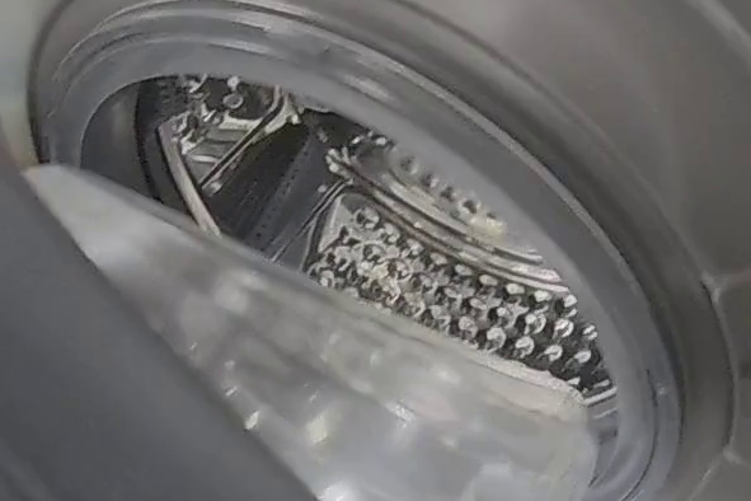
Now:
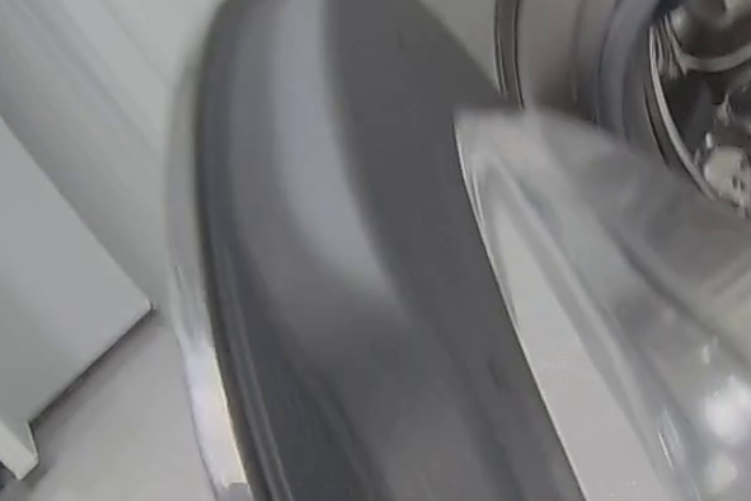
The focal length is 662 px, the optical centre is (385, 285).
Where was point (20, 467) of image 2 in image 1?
out of view
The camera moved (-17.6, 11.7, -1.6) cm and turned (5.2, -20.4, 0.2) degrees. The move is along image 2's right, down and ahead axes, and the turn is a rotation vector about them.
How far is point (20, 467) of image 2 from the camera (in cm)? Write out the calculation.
In image 1: out of view, so can't triangulate
Depth ≈ 241.0 cm
